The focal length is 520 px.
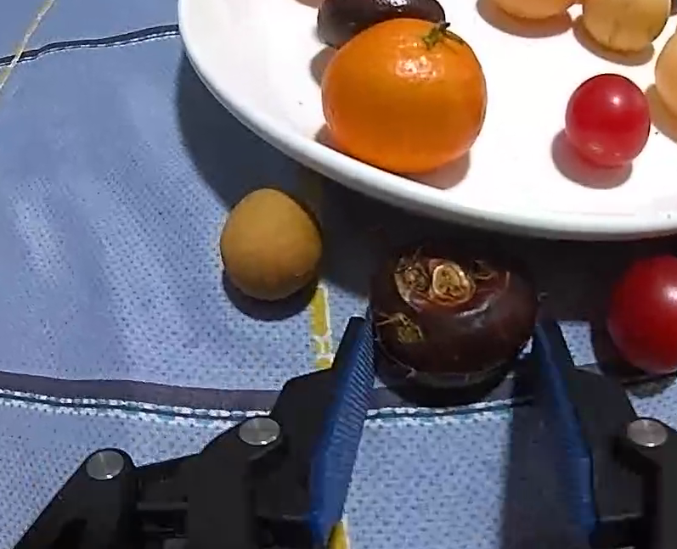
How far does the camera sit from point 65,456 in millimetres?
120

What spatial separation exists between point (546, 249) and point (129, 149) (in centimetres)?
14.5

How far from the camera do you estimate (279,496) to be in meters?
0.077

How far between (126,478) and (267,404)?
5.3cm

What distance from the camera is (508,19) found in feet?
0.641

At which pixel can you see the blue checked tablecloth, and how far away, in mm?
(35, 157), 174 mm

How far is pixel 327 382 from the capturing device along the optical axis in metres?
0.102

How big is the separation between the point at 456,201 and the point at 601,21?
0.131m

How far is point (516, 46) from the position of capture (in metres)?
0.186

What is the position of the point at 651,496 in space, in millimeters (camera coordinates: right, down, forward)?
(43, 35, 62)

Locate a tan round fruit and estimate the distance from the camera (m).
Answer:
(270,246), 0.127 m

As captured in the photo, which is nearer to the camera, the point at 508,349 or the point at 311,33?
the point at 508,349

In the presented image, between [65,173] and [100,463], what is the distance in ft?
0.412

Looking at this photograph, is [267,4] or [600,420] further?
[267,4]

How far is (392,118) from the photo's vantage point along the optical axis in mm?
125

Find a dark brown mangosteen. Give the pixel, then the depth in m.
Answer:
(455, 314), 0.110 m

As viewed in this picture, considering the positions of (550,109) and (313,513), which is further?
(550,109)

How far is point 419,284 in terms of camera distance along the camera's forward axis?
11.6 centimetres

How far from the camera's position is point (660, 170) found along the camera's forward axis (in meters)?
0.148

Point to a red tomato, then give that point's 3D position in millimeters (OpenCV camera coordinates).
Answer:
[661, 314], at (75, 11, 106)

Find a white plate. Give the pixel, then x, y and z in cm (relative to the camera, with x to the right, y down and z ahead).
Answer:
(256,47), at (-3.3, -8.2, 18.0)

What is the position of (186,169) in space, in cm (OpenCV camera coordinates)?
(-5.2, -3.3, 16.8)
